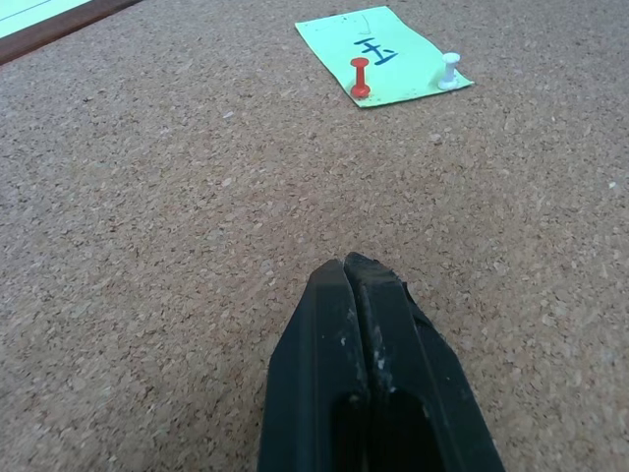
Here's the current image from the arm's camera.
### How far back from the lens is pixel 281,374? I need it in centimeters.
6.3

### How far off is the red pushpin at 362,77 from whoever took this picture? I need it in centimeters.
14.7

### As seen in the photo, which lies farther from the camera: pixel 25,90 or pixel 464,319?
pixel 25,90

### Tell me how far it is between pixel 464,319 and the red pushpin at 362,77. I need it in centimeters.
9.8

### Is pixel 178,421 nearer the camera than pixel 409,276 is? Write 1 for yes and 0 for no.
1

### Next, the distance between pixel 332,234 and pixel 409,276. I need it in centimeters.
2.5

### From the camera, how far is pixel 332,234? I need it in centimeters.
11.3

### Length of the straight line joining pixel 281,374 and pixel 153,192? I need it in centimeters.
8.4

